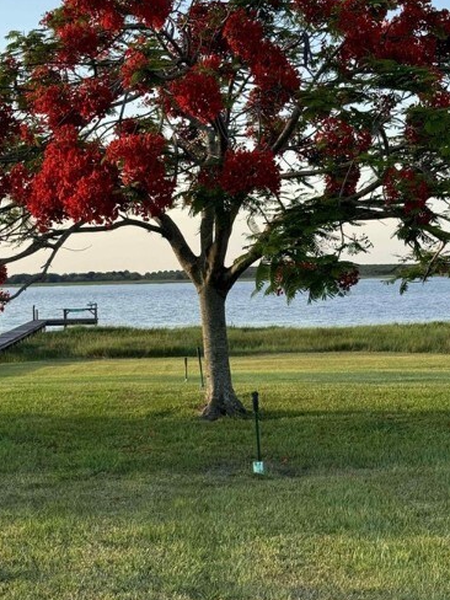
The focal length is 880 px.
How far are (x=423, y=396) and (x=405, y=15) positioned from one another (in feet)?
22.7

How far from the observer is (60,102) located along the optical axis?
10224 millimetres

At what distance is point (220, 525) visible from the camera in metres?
6.40

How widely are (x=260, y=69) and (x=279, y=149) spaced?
1.99m

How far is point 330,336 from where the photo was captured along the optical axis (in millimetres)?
31727

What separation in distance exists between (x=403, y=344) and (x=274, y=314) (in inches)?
1414

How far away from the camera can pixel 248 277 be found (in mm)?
16660

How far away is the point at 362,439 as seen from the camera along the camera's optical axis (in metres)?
11.6

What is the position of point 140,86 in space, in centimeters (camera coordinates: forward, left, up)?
(1034, 99, 252)

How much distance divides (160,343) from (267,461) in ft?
66.7

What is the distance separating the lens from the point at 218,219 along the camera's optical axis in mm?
12102

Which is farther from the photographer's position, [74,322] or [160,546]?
[74,322]

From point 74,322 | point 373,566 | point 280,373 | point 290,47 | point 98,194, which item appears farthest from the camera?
point 74,322

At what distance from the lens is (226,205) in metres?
10.2

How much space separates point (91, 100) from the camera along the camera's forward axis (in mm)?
10159

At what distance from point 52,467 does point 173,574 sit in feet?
16.9

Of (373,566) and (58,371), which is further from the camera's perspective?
(58,371)

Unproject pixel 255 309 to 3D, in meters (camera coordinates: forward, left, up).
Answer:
(74.40, -2.53, -0.76)

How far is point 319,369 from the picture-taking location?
73.5 feet

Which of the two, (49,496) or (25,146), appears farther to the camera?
(25,146)

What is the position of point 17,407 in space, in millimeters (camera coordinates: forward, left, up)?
(14597, 3429, -1778)

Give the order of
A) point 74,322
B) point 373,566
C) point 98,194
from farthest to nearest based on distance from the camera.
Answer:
point 74,322
point 98,194
point 373,566

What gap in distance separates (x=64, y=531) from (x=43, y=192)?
14.2 ft
